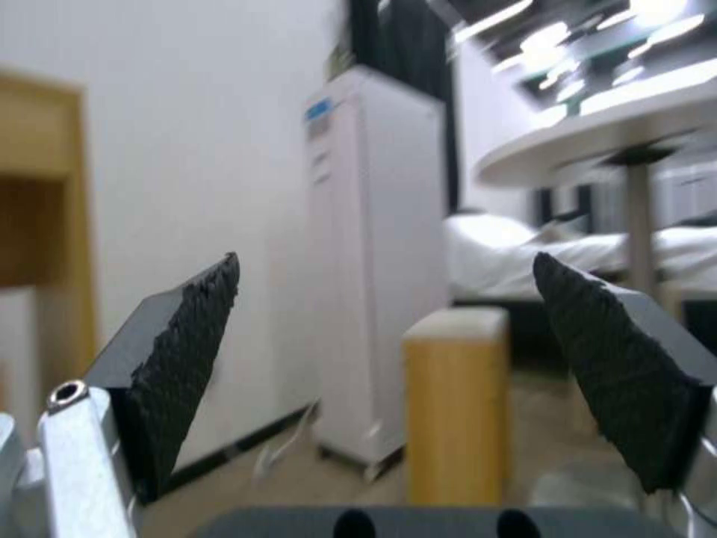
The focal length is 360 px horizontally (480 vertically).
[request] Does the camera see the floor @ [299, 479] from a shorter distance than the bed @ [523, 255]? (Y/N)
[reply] Y
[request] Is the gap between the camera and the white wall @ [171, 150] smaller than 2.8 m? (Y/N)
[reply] Y
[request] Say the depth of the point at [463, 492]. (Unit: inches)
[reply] Approx. 35.9 in
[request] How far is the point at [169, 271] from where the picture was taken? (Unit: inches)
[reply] Approx. 49.6 in
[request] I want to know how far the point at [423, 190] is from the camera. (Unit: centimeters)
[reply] Approx. 144.3 cm
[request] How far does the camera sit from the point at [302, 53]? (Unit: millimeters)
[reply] Approx. 1757 mm
